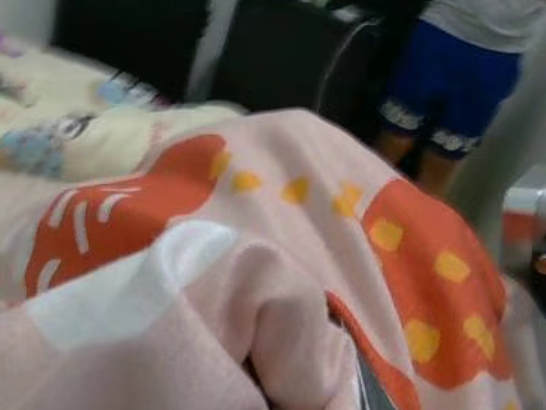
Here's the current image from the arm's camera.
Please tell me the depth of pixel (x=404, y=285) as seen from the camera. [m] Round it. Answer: 0.14 metres
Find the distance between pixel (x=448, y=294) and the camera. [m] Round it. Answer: 0.14 metres
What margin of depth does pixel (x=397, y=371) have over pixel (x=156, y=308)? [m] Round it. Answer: 0.05 metres
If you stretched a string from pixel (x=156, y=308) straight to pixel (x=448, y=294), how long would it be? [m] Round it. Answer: 0.09 metres
